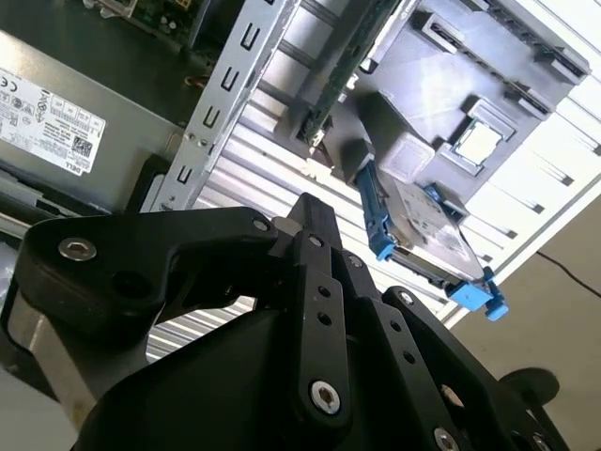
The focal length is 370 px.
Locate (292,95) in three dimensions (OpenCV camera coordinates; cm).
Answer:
(-0.7, -12.3, 35.2)

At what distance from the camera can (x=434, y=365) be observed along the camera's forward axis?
0.323 feet

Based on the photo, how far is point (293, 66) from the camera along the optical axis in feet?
1.111

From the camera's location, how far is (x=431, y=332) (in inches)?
4.03

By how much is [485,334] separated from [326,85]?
171.4 cm

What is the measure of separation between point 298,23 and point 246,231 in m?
0.279

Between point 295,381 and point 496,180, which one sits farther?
point 496,180

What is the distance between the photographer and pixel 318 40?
0.327 m

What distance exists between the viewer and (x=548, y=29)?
1.046 feet

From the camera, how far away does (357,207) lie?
16.32 inches

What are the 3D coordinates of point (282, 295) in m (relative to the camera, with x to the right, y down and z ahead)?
(-0.005, 0.019, 0.100)

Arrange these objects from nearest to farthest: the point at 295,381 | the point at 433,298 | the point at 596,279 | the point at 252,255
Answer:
the point at 295,381
the point at 252,255
the point at 433,298
the point at 596,279

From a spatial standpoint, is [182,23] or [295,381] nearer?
[295,381]

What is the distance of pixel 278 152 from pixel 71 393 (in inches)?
13.22

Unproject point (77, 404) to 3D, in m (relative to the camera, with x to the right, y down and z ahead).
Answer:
(-0.037, 0.030, 0.061)

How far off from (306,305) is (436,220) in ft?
0.899

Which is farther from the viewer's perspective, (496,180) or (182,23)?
(496,180)

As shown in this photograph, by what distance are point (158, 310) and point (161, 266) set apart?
1.0cm

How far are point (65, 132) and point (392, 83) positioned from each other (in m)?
0.264

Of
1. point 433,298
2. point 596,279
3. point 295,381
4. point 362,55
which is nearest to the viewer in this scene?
point 295,381

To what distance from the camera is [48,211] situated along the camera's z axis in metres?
0.229

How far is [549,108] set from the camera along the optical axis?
32.5cm

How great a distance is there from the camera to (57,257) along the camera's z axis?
0.218 feet
